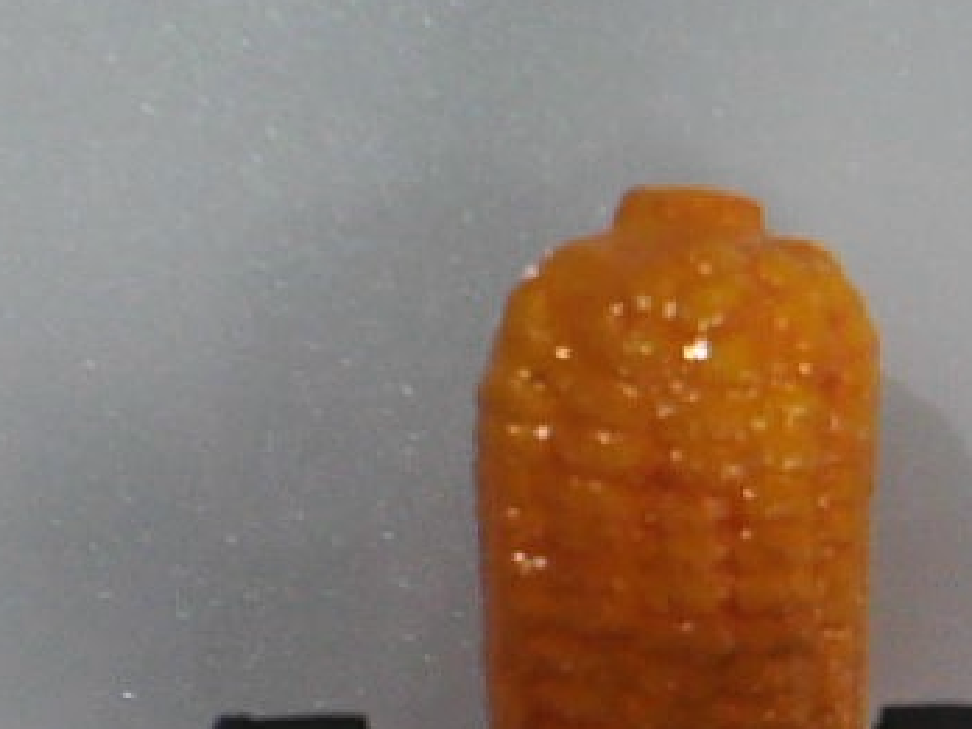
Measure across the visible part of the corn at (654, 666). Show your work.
Real size ≈ 4.0 cm
Endpoints: (487, 666), (864, 666)
Apparent size = 864 - 487 = 377 px
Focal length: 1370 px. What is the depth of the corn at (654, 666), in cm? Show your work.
Distance = focal length · real size / apparent size = 1370 · 4.0 / 377 = 14.5 cm
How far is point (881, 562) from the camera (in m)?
0.18
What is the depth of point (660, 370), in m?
0.14
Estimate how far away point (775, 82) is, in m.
0.18
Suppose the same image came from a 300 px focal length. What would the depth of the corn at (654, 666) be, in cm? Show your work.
Distance = focal length · real size / apparent size = 300 · 4.0 / 377 = 3.2 cm
